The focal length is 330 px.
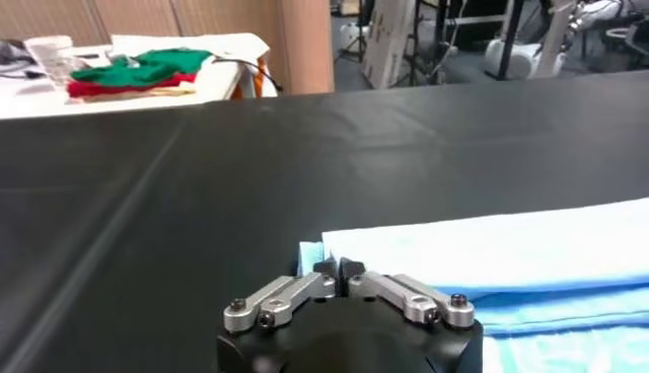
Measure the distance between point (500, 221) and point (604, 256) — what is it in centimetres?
7.5

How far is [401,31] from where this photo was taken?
2.31 metres

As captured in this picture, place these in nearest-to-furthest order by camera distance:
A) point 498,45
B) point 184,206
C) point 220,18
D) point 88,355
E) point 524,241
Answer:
point 88,355 → point 524,241 → point 184,206 → point 220,18 → point 498,45

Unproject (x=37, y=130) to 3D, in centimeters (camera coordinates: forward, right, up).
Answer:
(53.2, -46.5, 9.4)

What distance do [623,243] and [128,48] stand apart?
861mm

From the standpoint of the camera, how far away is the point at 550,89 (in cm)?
52.5

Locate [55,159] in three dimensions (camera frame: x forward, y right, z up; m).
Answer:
(0.449, -0.368, 0.039)

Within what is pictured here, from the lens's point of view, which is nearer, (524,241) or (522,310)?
(522,310)

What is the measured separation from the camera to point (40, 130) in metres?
0.53

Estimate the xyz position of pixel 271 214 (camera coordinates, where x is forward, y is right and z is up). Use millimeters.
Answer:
(331, -54, -26)

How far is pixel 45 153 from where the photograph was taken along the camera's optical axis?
18.27 inches

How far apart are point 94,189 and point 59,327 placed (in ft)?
0.62

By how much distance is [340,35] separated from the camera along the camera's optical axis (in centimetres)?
420.5

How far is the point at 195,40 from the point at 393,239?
875 mm

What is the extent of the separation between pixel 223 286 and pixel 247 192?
12.2 cm

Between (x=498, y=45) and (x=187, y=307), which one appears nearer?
(x=187, y=307)

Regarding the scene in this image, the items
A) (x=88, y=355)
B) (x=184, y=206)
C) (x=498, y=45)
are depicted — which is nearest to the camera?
(x=88, y=355)

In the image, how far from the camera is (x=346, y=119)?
1.599 ft

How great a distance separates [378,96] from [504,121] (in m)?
0.19

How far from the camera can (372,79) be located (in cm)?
286.9

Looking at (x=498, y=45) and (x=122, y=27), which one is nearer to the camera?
(x=122, y=27)

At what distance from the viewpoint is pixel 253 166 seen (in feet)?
1.32

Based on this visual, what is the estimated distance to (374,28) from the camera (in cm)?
280.5
